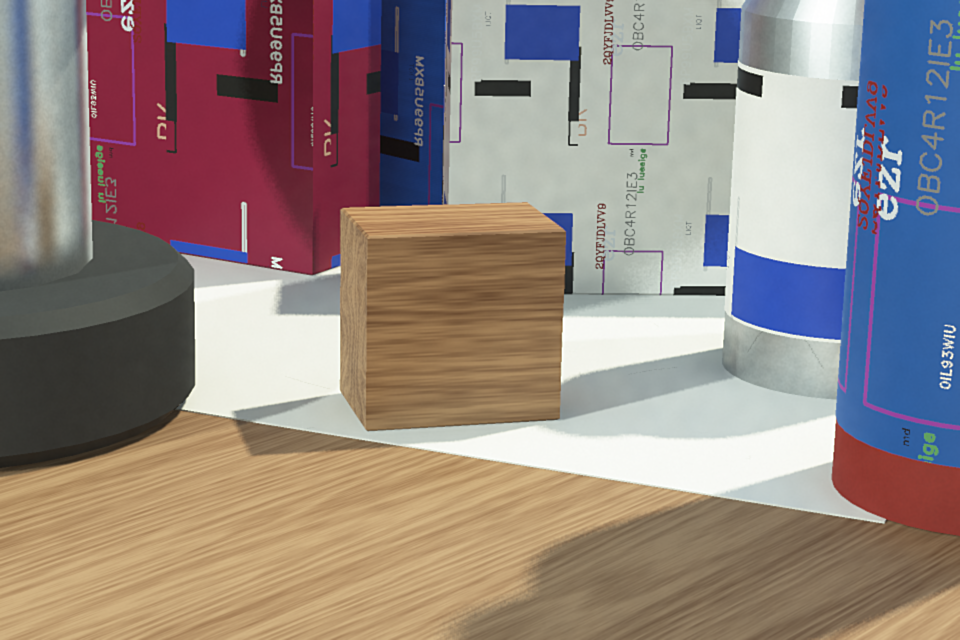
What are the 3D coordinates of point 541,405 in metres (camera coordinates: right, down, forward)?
(0.015, 0.021, 0.508)

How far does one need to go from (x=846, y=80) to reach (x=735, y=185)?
0.046 metres

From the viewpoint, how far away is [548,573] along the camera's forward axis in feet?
1.362

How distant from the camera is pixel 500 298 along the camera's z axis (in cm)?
49.8

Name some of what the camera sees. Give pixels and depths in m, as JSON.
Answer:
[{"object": "block", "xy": [451, 314], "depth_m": 0.496}]

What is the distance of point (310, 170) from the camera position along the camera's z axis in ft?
2.091

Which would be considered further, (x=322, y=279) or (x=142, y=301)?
(x=322, y=279)

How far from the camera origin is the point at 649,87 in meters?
0.615

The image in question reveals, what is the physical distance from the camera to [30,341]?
459 millimetres

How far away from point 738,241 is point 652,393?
0.046 metres

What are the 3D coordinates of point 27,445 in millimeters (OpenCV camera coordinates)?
(-101, 28, 465)

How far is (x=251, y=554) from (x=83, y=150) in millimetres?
128

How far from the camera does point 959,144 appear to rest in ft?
1.381

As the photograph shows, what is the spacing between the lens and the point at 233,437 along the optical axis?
493 mm

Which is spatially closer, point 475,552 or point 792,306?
point 475,552

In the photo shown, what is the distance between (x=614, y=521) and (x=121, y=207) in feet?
0.939

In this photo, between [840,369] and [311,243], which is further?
[311,243]

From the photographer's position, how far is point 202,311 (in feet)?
1.976
